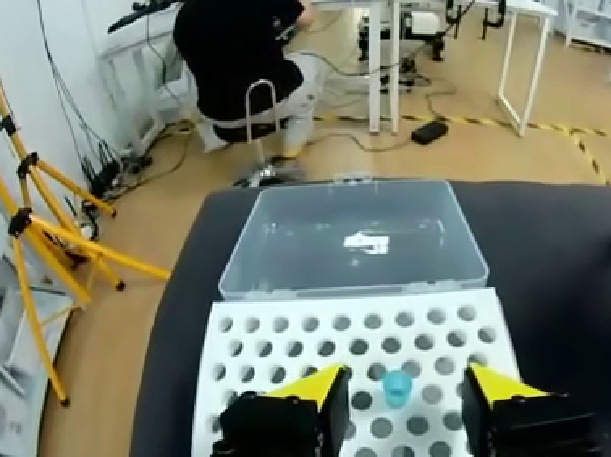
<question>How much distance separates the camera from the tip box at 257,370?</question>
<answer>~129mm.</answer>
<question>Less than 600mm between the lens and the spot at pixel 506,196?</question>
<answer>Yes.</answer>
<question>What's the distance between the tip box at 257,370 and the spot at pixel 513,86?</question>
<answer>~2589mm.</answer>
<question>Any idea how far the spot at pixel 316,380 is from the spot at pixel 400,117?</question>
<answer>~1918mm.</answer>
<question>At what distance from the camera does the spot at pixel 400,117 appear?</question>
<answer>~1824mm.</answer>
